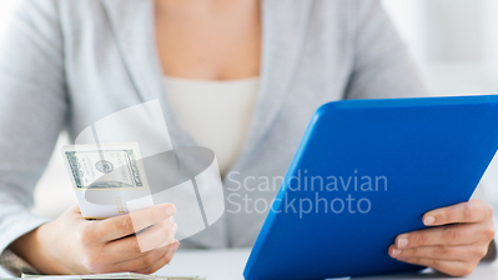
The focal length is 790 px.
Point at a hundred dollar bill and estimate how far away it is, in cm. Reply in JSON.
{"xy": [107, 179], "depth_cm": 71.0}
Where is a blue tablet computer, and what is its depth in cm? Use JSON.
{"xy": [375, 183], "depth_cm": 69.7}
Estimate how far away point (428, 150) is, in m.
0.690
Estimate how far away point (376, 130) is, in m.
0.654
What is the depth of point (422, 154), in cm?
69.1
